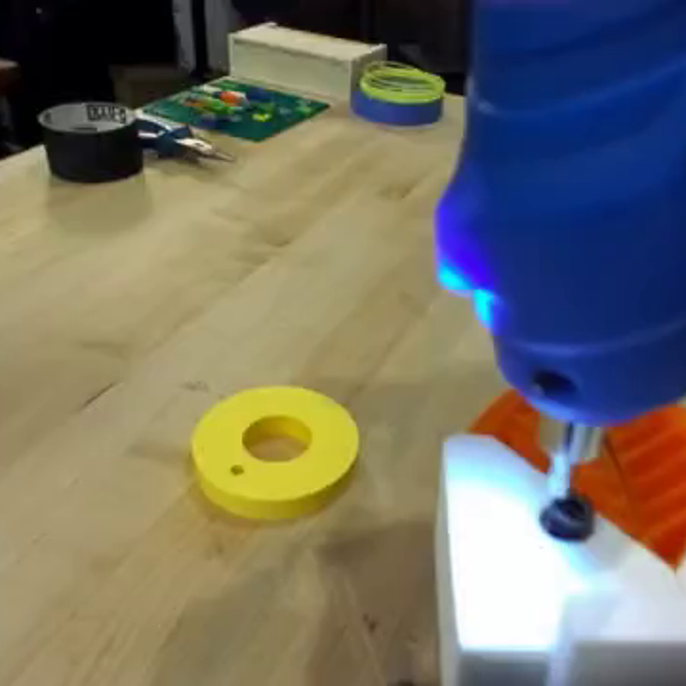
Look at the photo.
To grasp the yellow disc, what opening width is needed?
About 3 in
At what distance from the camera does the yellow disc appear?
About 14 in
